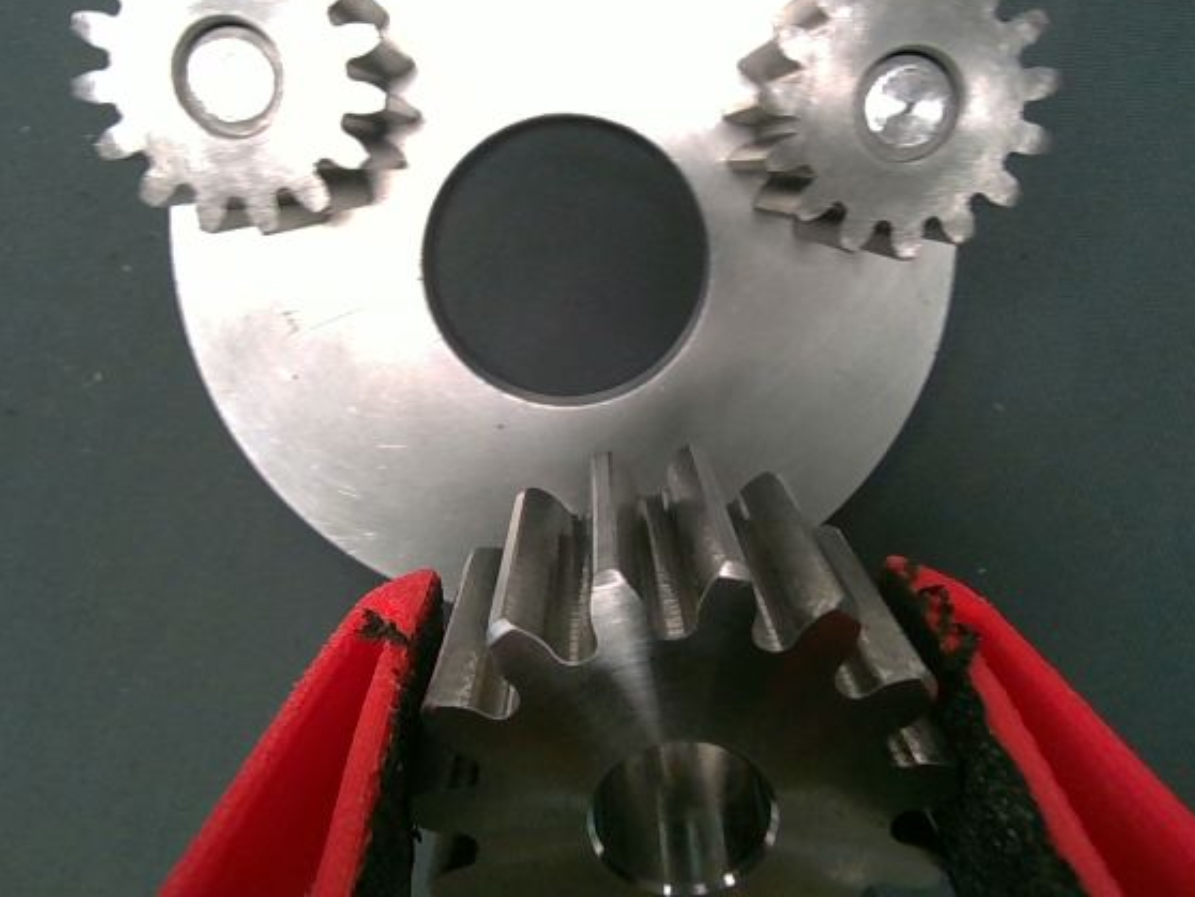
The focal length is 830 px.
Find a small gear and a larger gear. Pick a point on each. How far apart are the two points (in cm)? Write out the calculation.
Small gear: pixel (894, 84), depth ≈ 11.4 cm
Larger gear: pixel (679, 692), depth ≈ 7.1 cm
Gap in the image plane ≈ 7.6 cm
Depth gap = 11.4 − 7.1 = 4.3 cm
Distance = √(gap in the image plane² + depth gap²) = √(7.6² + 4.3²) = 8.7 cm
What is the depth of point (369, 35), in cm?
10.9
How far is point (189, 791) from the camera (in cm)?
17.3
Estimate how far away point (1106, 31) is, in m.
0.14
